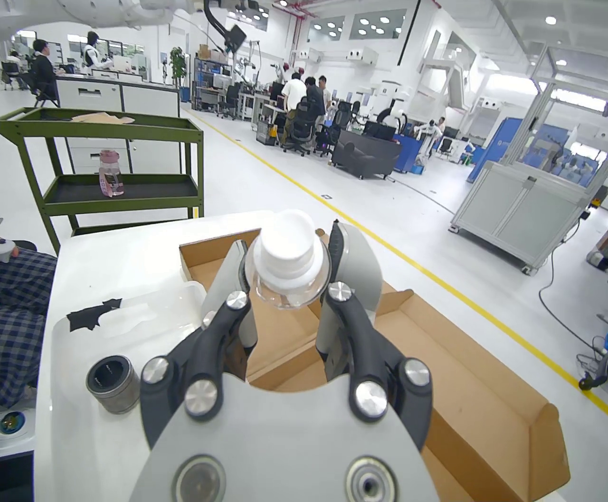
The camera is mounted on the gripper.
Depth estimate for the green metal cart at x=118, y=190, please.
1. 3.6 feet
2. 2.1 feet
1
Could you estimate how far the point at x=486, y=171 is from the camera?
1. 16.8 feet
2. 10.7 feet
3. 6.8 feet
3
Please tell me the depth of the point at x=98, y=396 as seen from the camera.
1. 0.4 feet
2. 0.8 feet
2
the depth at the point at x=531, y=195?
1. 6.1 feet
2. 23.9 feet
3. 47.2 feet
4. 12.1 feet
1
Between the point at x=174, y=231 and the point at x=429, y=244, which is at greater depth?
1. the point at x=174, y=231
2. the point at x=429, y=244
2
I want to know how far the point at x=175, y=45 is from the camera.
1. 32.1 feet
2. 64.0 feet
3. 8.1 feet
4. 16.1 feet
4
Does the gap between the lens and the point at x=213, y=341 exceed 0.1 feet?
1. Yes
2. No
1
